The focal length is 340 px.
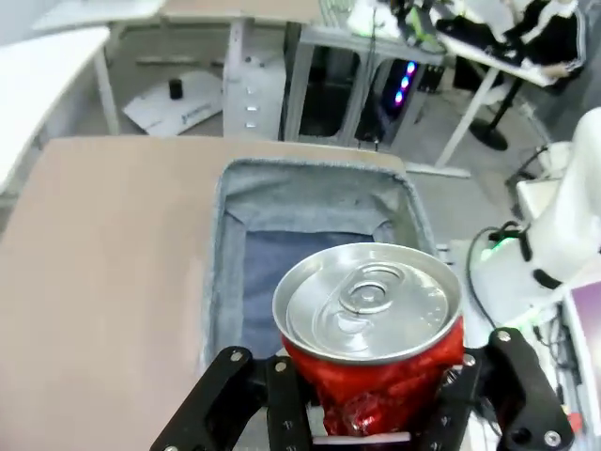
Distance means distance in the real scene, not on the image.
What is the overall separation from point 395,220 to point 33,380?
46.9 cm

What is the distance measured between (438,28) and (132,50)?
7.260ft

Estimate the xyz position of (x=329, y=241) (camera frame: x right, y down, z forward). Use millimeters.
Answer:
(35, 14, 411)

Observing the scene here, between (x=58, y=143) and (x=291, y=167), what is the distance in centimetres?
40.1

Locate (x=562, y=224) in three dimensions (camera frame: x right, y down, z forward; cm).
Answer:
(35.9, -0.9, 37.0)

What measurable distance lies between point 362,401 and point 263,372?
3.6 centimetres

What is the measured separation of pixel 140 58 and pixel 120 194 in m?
2.31

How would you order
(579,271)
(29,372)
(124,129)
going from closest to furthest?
(29,372), (579,271), (124,129)

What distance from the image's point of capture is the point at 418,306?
105 mm

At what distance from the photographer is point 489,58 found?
119.8 cm

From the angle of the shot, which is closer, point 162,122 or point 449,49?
point 449,49

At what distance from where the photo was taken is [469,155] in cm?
200.3

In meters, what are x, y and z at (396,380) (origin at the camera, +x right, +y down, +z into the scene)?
(0.028, 0.044, 0.091)

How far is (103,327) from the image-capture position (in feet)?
1.02

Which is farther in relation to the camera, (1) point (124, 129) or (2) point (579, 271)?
(1) point (124, 129)

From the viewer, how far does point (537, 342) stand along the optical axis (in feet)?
1.61

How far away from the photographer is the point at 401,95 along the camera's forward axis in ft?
4.90

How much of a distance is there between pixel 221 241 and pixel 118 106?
1889 millimetres

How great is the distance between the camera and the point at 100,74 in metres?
1.18

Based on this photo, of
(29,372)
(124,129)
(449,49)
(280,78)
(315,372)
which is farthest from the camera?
(124,129)

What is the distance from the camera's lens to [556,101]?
6.903 feet

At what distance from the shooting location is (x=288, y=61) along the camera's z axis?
1.41m
